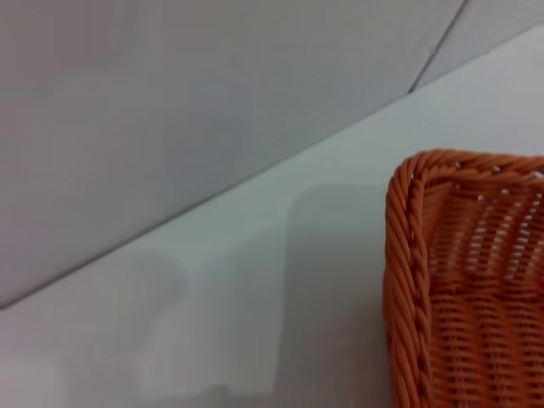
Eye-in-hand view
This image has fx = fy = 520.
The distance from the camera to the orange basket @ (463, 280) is 30.8cm.
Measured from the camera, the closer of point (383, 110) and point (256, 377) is point (256, 377).
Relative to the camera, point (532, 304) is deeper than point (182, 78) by 9.9cm.
